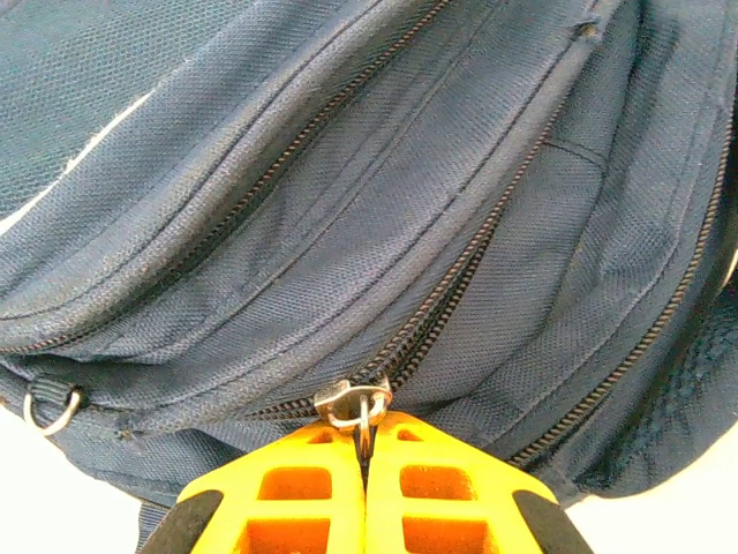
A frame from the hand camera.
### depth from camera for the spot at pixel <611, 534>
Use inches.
approx. 5.4in

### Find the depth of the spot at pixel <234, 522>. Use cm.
approx. 5.7cm

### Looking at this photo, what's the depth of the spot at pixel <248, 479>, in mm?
approx. 67mm

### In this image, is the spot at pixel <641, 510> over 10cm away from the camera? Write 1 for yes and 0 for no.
1

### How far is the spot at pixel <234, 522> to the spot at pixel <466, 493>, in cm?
approx. 3.4cm

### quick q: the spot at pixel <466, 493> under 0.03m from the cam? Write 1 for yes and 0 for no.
0

